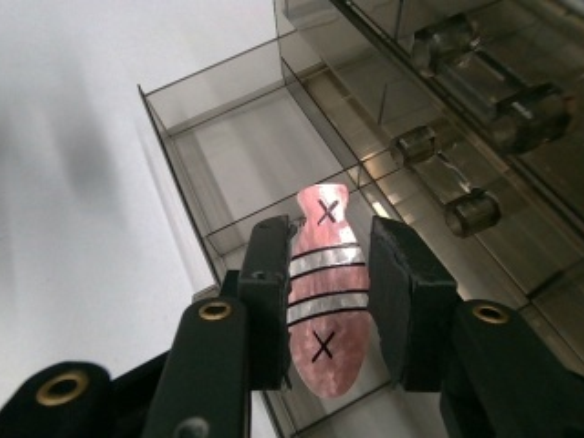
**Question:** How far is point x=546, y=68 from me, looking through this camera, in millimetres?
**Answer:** roughly 73 mm

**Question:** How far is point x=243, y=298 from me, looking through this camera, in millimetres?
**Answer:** roughly 73 mm

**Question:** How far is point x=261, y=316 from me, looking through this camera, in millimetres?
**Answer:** roughly 73 mm

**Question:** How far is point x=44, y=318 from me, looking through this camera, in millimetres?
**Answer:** roughly 155 mm

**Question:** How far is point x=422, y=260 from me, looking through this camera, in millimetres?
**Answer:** roughly 78 mm

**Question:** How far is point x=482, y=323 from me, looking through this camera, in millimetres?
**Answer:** roughly 66 mm

